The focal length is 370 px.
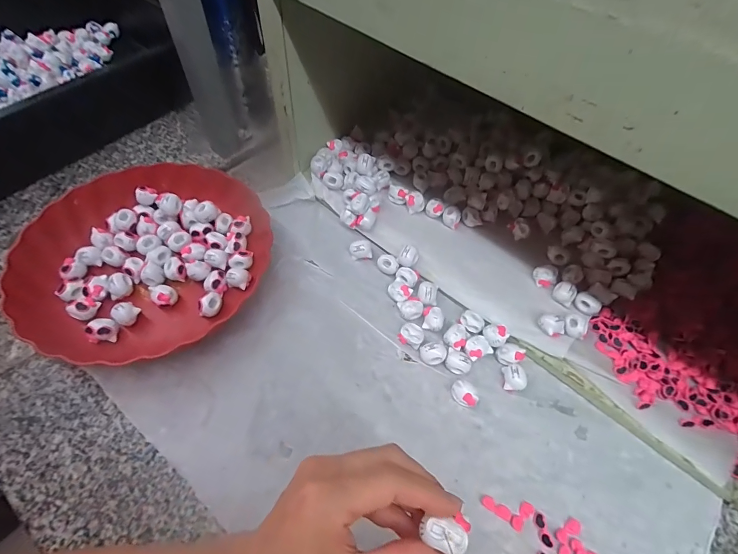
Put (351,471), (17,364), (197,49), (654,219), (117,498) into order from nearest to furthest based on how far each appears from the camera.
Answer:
(351,471) < (117,498) < (17,364) < (197,49) < (654,219)

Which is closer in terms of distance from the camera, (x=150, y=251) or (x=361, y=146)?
(x=150, y=251)

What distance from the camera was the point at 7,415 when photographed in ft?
1.079

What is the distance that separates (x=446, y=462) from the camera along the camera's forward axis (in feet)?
1.078

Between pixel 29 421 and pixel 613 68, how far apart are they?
1.656ft

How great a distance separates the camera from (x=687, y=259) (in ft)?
1.427

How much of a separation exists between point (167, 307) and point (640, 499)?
1.569ft

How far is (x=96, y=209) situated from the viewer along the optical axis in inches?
16.67

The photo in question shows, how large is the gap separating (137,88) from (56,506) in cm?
51.4

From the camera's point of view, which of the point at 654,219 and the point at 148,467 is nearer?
the point at 148,467

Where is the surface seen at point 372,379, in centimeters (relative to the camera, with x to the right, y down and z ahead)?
(0.4, 10.2, 36.5)

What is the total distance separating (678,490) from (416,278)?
0.303m

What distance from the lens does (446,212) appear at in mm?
450

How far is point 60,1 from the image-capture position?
62.1 cm

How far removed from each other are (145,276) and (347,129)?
31.6 cm

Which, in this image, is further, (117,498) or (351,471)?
(117,498)

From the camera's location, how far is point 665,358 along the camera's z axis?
37.5 cm

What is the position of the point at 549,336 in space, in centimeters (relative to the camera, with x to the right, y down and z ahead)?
(18.7, 6.2, 38.2)

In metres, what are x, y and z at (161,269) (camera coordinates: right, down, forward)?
(-0.224, -0.008, 0.399)

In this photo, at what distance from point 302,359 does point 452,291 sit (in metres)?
0.177

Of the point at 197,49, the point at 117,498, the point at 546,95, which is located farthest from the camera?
the point at 197,49

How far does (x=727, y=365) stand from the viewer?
0.376 m

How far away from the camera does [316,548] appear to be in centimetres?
17.4
